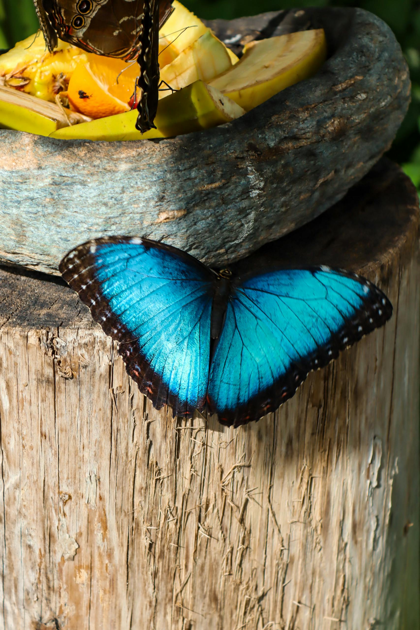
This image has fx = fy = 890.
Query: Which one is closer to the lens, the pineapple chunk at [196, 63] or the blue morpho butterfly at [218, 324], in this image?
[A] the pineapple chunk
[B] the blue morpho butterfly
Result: B
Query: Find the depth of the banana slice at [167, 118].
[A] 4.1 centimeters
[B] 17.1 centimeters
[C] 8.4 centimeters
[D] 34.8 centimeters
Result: D
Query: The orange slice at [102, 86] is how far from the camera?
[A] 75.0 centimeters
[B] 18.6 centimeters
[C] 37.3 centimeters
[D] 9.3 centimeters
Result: C
